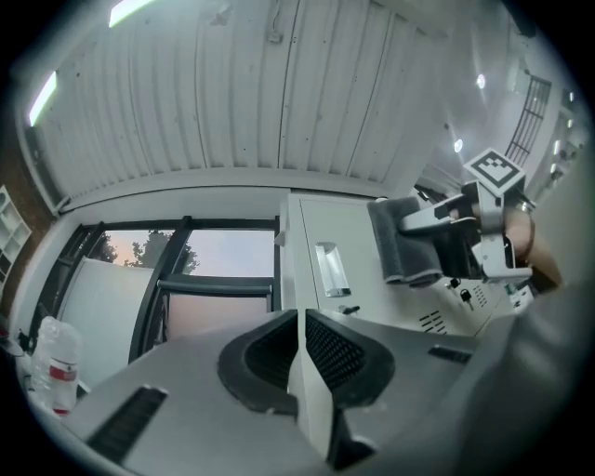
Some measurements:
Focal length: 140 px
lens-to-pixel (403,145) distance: 1108 millimetres
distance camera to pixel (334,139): 1148 millimetres
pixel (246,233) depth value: 1312 millimetres
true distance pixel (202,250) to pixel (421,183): 5704 millimetres
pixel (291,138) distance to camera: 1123 millimetres
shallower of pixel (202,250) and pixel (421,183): pixel (202,250)
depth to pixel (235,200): 1223 millimetres
